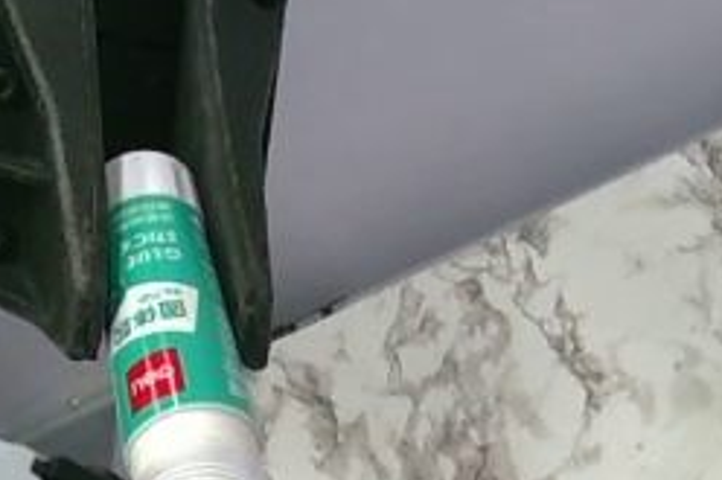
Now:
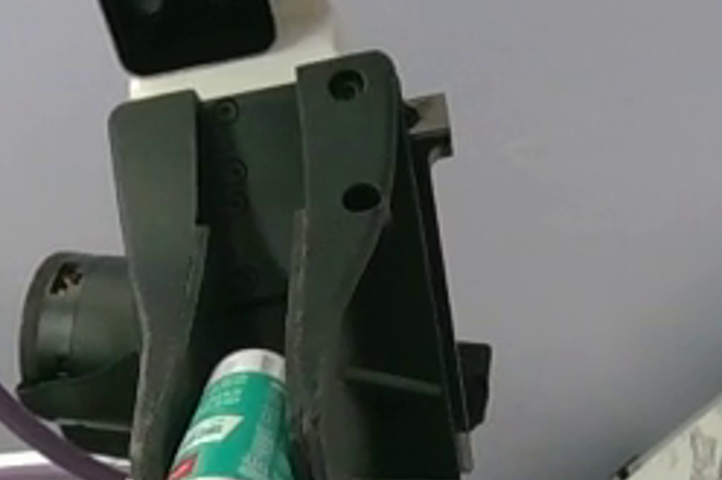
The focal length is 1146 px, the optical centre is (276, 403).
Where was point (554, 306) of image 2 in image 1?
[313, 129]
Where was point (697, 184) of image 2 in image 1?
[477, 49]
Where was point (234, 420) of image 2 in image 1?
moved
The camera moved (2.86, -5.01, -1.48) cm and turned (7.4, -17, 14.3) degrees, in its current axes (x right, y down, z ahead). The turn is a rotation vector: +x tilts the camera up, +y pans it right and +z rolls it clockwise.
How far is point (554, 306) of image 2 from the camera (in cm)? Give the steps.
In image 1: (313, 129)
Lens distortion: small
With the camera's turn undone = (313, 129) rotated by (-7.4, 17, -14.3) degrees = (605, 228)
Parallax in y = 228 − 306 = -78 px
Pixels from centre = 228 − 403 = -175 px
Depth = (focal length × move down − pixels from centre × move ahead) / parallax = (1146 × (-5.01) − (-175) × (-1.48)) / (-78) = (-5741.46 − 259) / (-78) = -6000.46 / (-78) = 76.9 cm
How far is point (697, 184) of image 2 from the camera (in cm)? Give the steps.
In image 1: (477, 49)
Lens distortion: small
With the camera's turn undone = (477, 49) rotated by (-7.4, 17, -14.3) degrees = (755, 97)
Parallax in y = 97 − 184 = -87 px
Pixels from centre = 97 − 403 = -306 px
Depth = (focal length × move down − pixels from centre × move ahead) / parallax = (1146 × (-5.01) − (-306) × (-1.48)) / (-87) = (-5741.46 − 452.88) / (-87) = -6194.34 / (-87) = 71.2 cm
